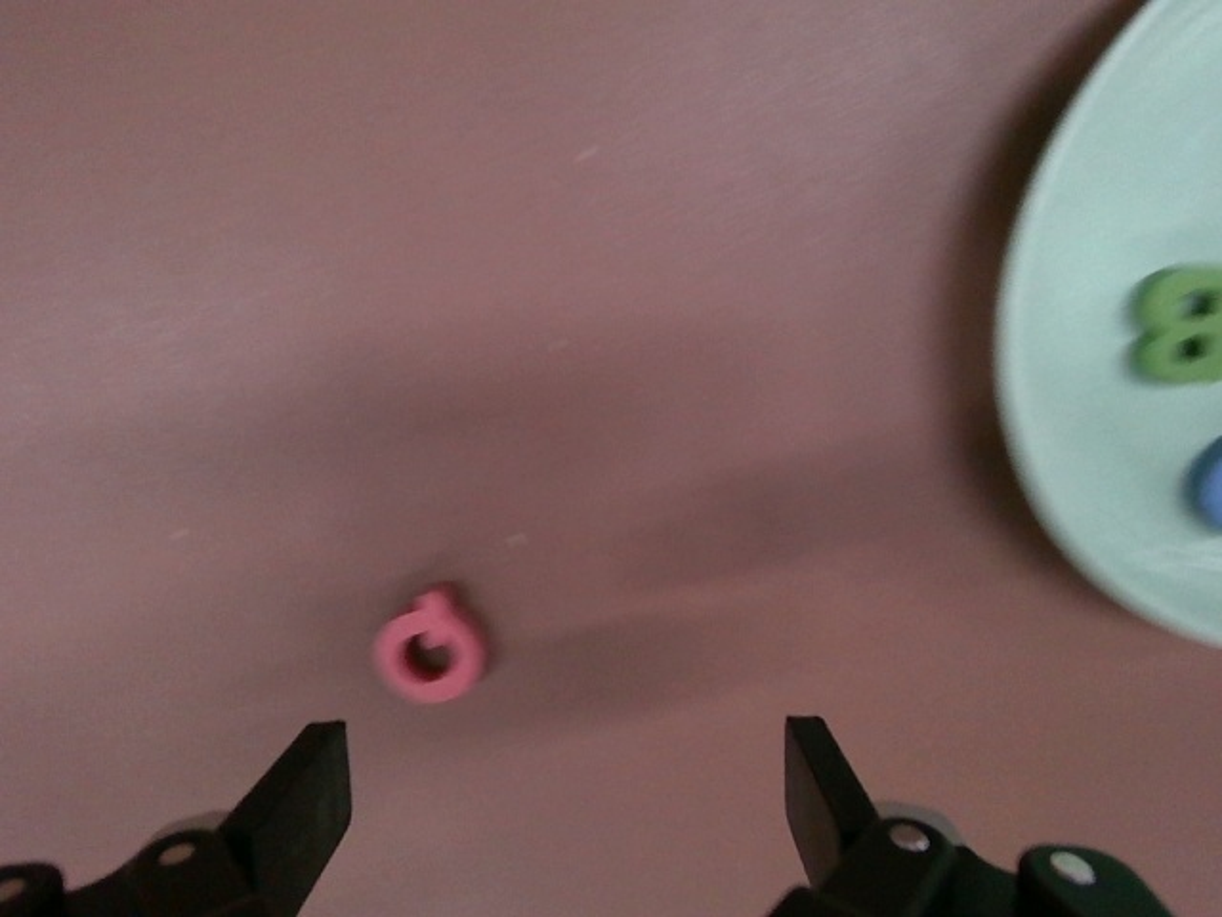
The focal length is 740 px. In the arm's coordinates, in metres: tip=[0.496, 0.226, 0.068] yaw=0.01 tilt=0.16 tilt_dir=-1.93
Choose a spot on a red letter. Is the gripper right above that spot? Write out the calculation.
Red letter: at (430, 648)
Spot straight below the gripper: (591, 590)
Error right in the image ≈ -0.053 m
Error up in the image ≈ -0.020 m
Image right, in the arm's axes = (cos(yaw), sin(yaw)) = (cos(0.01), sin(0.01)) = (1.000, 0.010)
Image up, in the arm's axes = (-sin(yaw), cos(yaw)) = (-0.010, 1.000)
Move = error right × image right + error up × image up = -0.053 × (1.000, 0.010) + (-0.020) × (-0.010, 1.000) = (-0.053, -0.021) m
Goal = tip + move = (0.496, 0.226) + (-0.053, -0.021) = (0.443, 0.205) m
Length of the move = √((-0.053)² + (-0.021)²) = 0.057 m
Lined up (within 0.02 m)? 0.057 ≥ 0.02, so no
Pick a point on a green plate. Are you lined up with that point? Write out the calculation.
Green plate: at (1089, 383)
Spot straight below the gripper: (591, 590)
Error right in the image ≈ 0.143 m
Error up in the image ≈ 0.067 m
Image right, in the arm's axes = (cos(yaw), sin(yaw)) = (cos(0.01), sin(0.01)) = (1.000, 0.010)
Image up, in the arm's axes = (-sin(yaw), cos(yaw)) = (-0.010, 1.000)
Move = error right × image right + error up × image up = 0.143 × (1.000, 0.010) + 0.067 × (-0.010, 1.000) = (0.142, 0.068) m
Goal = tip + move = (0.496, 0.226) + (0.142, 0.068) = (0.638, 0.294) m
Length of the move = √(0.142² + 0.068²) = 0.157 m
Lined up (within 0.02 m)? 0.157 ≥ 0.02, so no
